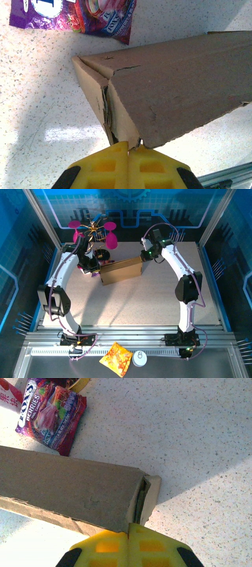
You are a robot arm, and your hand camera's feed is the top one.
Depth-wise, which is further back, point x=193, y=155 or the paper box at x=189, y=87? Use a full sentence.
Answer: Seen from the camera, of point x=193, y=155 and the paper box at x=189, y=87 the further one is point x=193, y=155.
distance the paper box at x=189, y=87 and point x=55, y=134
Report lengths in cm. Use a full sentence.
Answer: The 3D distance between the paper box at x=189, y=87 and point x=55, y=134 comes to 23.4 cm.
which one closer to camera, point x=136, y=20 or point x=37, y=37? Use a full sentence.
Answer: Comparing point x=136, y=20 with point x=37, y=37, the nearer to the camera is point x=37, y=37.
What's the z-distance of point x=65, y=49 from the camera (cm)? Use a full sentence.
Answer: From where the picture was taken, point x=65, y=49 is about 22.6 cm away.
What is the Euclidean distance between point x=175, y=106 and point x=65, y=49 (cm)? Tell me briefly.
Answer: The Euclidean distance from point x=175, y=106 to point x=65, y=49 measures 19.5 cm.
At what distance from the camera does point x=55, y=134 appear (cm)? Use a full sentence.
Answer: From the look of it, point x=55, y=134 is 25.7 cm from the camera.
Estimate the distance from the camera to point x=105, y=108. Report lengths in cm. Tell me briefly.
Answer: In camera coordinates, point x=105, y=108 has a depth of 11.4 cm.
